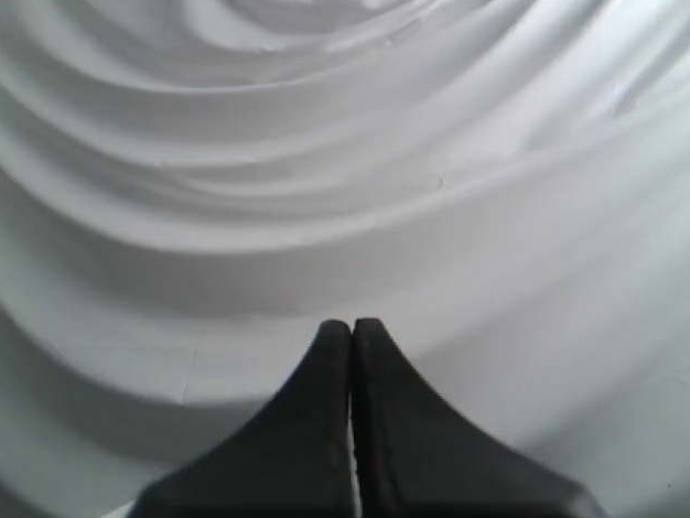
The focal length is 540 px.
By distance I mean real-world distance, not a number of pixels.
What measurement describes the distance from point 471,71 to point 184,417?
77.7 centimetres

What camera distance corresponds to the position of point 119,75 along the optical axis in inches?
36.18

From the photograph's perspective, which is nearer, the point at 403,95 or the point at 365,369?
the point at 365,369

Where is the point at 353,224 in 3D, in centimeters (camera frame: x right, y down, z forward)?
(1.5, -6.1, 94.8)

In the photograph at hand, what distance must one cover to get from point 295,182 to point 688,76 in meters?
0.654

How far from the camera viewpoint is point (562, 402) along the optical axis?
0.873 metres

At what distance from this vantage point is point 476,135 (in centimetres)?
91.2

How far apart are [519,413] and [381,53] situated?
2.137 feet

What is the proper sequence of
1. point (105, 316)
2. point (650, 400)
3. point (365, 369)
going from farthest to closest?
point (105, 316) > point (650, 400) > point (365, 369)

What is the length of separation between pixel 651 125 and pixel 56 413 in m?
1.124

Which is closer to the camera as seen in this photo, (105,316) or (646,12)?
(646,12)

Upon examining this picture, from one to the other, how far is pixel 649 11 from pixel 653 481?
2.398ft

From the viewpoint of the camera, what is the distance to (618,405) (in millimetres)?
852

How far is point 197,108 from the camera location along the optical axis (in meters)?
0.941

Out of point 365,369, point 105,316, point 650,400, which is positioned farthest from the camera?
point 105,316

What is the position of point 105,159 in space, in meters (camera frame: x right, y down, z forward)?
(-0.416, -0.174, 0.944)

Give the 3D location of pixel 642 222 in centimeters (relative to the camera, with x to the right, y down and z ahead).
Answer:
(46.4, -5.8, 85.3)

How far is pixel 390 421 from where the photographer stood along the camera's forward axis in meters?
0.076

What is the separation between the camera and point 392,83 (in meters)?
0.951

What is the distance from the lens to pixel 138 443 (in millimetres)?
979

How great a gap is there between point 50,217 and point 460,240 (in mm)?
703

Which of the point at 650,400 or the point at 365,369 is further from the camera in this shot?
the point at 650,400

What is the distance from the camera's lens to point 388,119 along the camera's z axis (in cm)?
95.3
